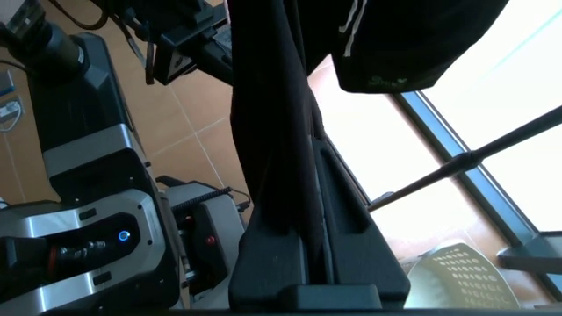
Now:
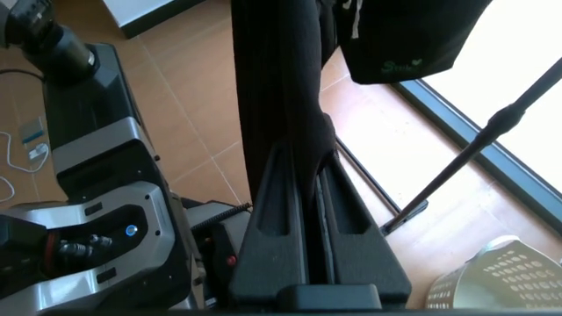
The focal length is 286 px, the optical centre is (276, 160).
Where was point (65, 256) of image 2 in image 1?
[63, 262]
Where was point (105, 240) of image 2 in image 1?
[100, 244]
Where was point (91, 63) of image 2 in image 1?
[81, 61]
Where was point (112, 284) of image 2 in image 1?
[108, 287]
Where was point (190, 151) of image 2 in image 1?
[172, 124]
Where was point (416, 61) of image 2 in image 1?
[401, 79]
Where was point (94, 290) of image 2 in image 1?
[91, 292]
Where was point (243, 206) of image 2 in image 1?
[224, 190]
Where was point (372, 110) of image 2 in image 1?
[356, 100]
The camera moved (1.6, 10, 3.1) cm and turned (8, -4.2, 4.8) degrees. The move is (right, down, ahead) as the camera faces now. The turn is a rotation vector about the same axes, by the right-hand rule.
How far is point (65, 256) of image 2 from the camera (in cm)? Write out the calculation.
Same point in image 1: (63, 262)
Lens distortion: small
Without the rotation = (63, 262) rotated by (-8, 4.2, -4.8) degrees = (92, 320)
Parallax in y = 320 - 256 = 64 px
Pixels from centre = 320 - 160 = 160 px
Depth = (focal length * move down - pixels from centre * move ahead) / parallax = (286 * 10 - 160 * 3.1) / 64 = (2860 - 496) / 64 = 2364 / 64 = 36.9 cm
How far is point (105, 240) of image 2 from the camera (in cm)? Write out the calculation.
Same point in image 1: (100, 244)
Lens distortion: small
Without the rotation = (100, 244) rotated by (-8, 4.2, -4.8) degrees = (128, 299)
Parallax in y = 299 - 240 = 59 px
Pixels from centre = 299 - 160 = 139 px
Depth = (focal length * move down - pixels from centre * move ahead) / parallax = (286 * 10 - 139 * 3.1) / 59 = (2860 - 430.9) / 59 = 2429.1 / 59 = 41.2 cm
